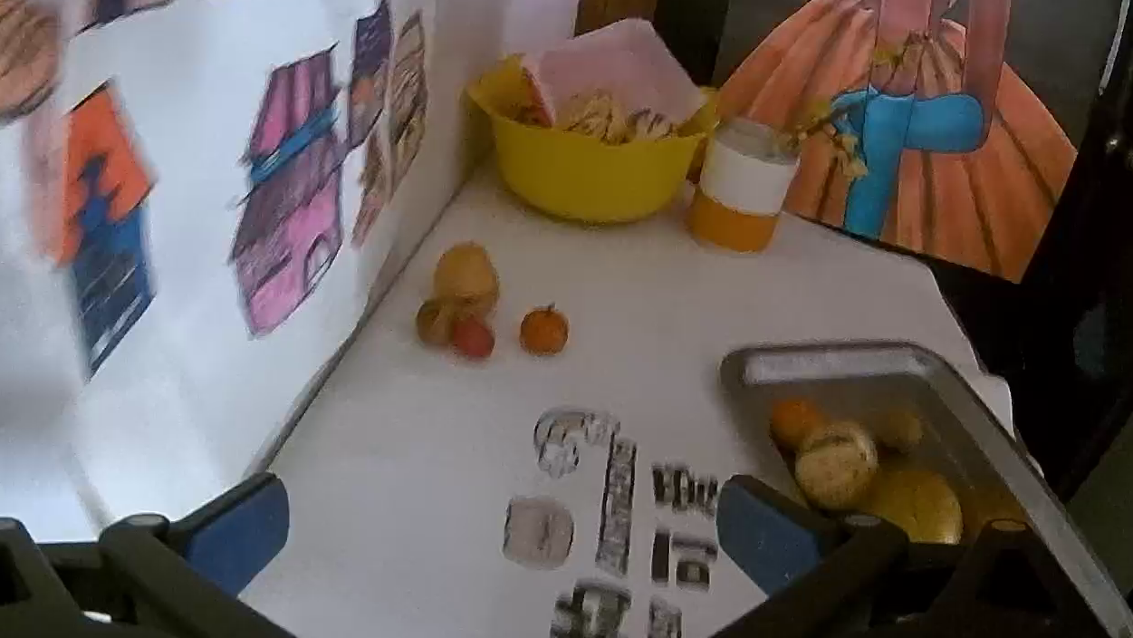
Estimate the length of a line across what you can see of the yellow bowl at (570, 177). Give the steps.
Physical size ≈ 16.2 cm
Edge pixels: (492, 129), (689, 165)
Apparent size = √((689 − 492)² + (165 − 129)²) = 200 px
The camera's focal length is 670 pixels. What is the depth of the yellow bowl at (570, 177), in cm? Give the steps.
Depth = focal length × physical size / apparent size = 670 × 16.2 / 200 = 54.3 cm
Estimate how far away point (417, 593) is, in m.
0.264
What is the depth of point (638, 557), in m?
0.293
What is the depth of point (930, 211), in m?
0.832
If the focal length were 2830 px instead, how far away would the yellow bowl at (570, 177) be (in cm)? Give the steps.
Depth = focal length × physical size / apparent size = 2830 × 16.2 / 200 = 229.2 cm
